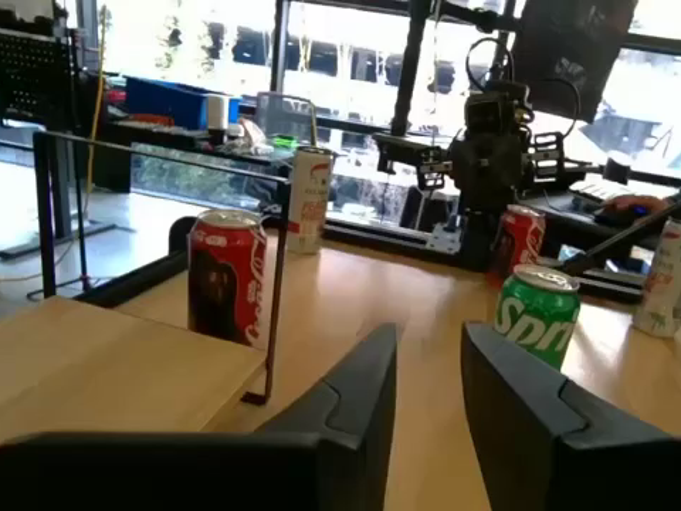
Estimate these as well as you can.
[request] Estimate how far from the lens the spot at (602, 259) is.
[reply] 26.5 in.
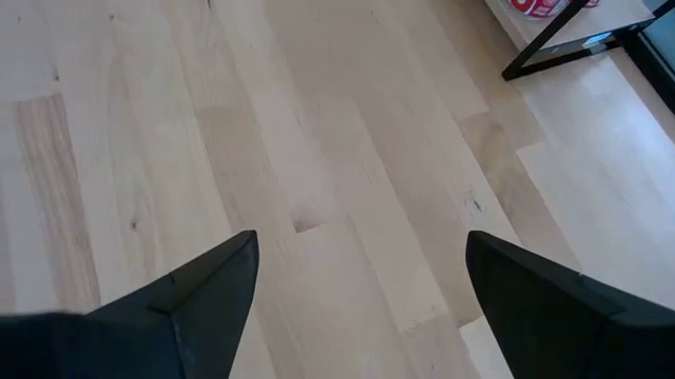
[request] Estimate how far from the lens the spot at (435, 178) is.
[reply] 12.5 in.
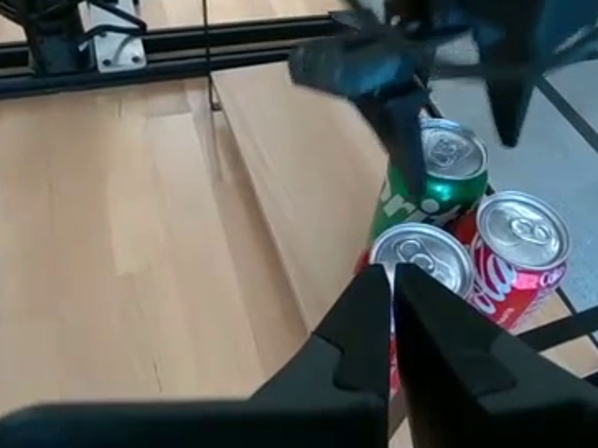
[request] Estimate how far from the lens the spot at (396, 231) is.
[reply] 11.4 in.
